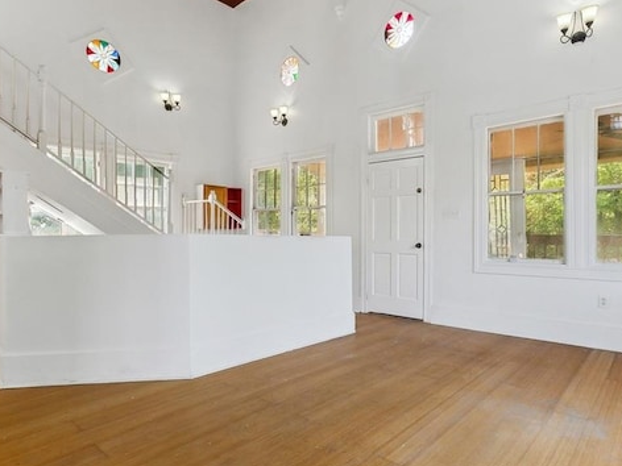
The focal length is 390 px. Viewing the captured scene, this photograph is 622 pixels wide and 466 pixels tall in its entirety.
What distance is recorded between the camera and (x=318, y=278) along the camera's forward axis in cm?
406

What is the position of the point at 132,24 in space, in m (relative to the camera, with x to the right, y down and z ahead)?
(-2.83, -3.35, 6.46)

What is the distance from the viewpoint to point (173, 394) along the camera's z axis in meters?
2.79

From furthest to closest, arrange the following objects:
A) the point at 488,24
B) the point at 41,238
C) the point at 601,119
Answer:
the point at 488,24, the point at 601,119, the point at 41,238

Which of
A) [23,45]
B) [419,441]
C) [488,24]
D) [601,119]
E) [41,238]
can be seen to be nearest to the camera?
[419,441]

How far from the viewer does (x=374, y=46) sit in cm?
533

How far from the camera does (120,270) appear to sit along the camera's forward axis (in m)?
3.05

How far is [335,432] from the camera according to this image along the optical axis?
2176 millimetres

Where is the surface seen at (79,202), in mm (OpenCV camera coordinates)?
(-2515, -344, 4518)

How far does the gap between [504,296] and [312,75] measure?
4361 millimetres

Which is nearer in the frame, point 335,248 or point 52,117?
point 335,248

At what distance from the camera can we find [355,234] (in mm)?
5619

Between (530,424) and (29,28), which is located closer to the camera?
(530,424)

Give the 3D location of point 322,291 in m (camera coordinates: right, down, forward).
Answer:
(0.14, 0.62, 4.10)

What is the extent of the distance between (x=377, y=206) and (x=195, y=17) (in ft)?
16.2

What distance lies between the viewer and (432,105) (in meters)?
4.70

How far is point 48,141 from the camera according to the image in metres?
5.66

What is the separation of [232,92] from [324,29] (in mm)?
2399

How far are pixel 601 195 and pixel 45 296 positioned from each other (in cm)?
490

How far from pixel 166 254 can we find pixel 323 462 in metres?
1.91

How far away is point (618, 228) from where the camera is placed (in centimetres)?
348

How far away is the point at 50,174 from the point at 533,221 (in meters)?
5.17

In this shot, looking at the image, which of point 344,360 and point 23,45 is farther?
point 23,45
